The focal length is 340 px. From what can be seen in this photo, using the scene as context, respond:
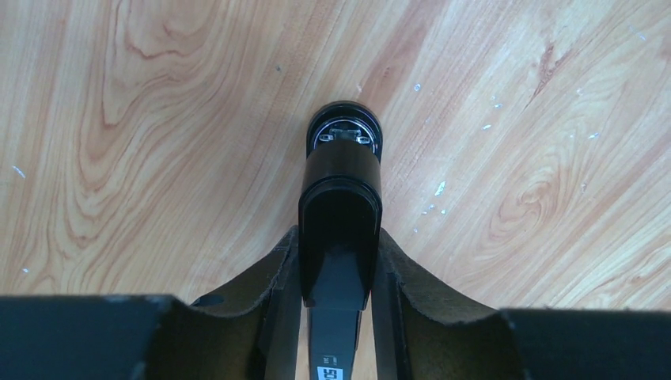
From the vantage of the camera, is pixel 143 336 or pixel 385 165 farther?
pixel 385 165

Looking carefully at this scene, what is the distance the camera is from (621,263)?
0.650 feet

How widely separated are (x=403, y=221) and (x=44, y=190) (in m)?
0.193

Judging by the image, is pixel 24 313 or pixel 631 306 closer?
pixel 24 313

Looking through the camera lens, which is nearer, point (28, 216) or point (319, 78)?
point (319, 78)

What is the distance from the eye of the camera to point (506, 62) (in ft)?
0.510

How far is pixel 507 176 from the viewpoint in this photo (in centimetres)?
17.7

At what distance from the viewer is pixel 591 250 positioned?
0.195 metres

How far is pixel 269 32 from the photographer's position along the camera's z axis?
0.151 metres

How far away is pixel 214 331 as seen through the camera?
0.032 metres

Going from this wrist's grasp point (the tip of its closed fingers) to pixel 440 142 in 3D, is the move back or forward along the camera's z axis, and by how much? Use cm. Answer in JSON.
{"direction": "forward", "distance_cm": 2.1}

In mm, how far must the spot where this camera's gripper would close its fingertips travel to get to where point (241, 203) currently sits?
63

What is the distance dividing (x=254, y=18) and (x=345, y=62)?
0.144ft

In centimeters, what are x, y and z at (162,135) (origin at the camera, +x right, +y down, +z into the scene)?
(-8.9, -2.9, 16.9)

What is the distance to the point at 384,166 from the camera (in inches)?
6.89

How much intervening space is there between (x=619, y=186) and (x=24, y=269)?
1.113ft

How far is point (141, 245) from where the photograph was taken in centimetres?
19.3

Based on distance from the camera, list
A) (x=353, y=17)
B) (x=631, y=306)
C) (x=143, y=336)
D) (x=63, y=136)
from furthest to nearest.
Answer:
(x=631, y=306)
(x=63, y=136)
(x=353, y=17)
(x=143, y=336)

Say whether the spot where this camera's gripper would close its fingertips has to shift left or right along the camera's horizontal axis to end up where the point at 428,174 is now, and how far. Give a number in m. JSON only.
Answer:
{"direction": "right", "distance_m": 0.046}

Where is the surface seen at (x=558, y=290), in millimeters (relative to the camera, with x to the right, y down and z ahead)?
(132, 59, 206)

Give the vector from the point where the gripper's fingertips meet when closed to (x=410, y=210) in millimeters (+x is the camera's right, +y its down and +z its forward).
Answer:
(39, -8, 36)

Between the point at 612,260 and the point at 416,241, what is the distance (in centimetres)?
11.7

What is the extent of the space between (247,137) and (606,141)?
0.180 metres

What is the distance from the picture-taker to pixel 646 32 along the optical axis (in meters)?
0.150

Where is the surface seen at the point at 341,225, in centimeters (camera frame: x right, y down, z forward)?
(0.0, 1.1, 11.7)

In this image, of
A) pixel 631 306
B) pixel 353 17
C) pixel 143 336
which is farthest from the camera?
pixel 631 306

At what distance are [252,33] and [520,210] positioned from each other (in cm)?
16.2
